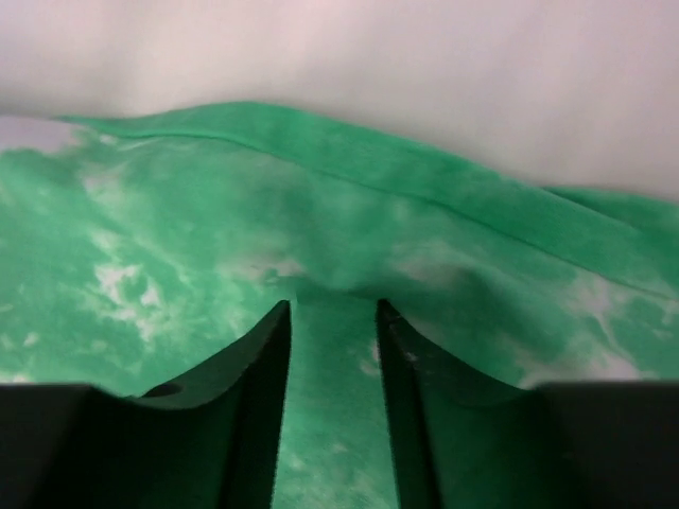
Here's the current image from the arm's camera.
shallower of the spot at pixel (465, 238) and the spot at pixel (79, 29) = The spot at pixel (465, 238)
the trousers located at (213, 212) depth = 5.6 inches
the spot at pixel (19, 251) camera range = 5.9 inches
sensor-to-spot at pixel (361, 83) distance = 5.9 inches
